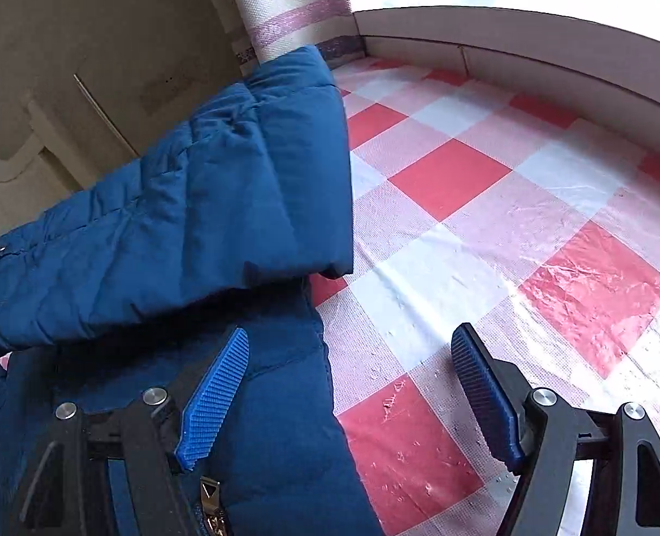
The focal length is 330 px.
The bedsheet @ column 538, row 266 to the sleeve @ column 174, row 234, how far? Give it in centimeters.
About 16.7 centimeters.
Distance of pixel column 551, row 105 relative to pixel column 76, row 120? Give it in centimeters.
About 124.1 centimeters.
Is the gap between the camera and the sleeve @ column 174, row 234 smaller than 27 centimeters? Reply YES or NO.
YES.
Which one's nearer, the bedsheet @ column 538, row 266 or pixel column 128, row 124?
The bedsheet @ column 538, row 266.
